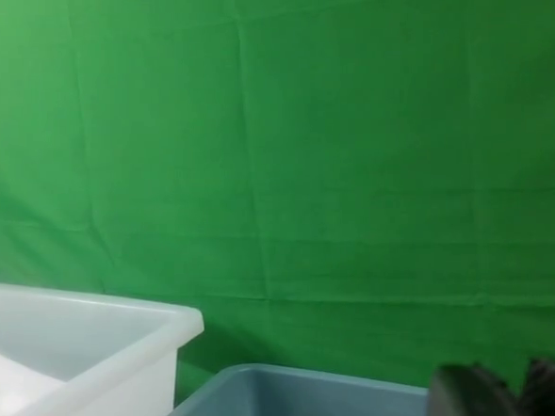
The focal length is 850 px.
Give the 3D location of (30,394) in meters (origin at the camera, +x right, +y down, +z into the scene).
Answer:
(-0.233, 0.177, 0.792)

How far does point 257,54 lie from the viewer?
2.455 ft

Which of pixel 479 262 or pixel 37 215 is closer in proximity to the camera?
pixel 479 262

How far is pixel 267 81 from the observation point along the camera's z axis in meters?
0.750

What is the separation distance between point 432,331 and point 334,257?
0.335ft

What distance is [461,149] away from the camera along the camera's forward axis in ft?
2.281

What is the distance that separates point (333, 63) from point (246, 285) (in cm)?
22.1

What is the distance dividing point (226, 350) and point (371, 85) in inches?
11.39

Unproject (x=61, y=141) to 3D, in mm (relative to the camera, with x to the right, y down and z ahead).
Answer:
(-221, -68, 861)

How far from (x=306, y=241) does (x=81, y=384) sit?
0.783 ft

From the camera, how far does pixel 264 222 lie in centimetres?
77.7

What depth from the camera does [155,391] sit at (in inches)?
28.07

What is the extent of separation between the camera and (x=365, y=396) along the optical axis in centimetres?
75.3

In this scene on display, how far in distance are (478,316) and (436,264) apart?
0.053 metres

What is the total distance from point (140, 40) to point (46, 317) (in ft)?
0.966

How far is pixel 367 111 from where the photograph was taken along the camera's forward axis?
718mm

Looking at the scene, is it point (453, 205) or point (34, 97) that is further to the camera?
point (34, 97)

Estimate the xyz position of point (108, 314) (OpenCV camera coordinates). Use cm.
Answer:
(-16.2, 10.3, 81.3)

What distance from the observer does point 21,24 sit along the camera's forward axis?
0.858m

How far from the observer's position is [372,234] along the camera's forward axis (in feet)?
2.420
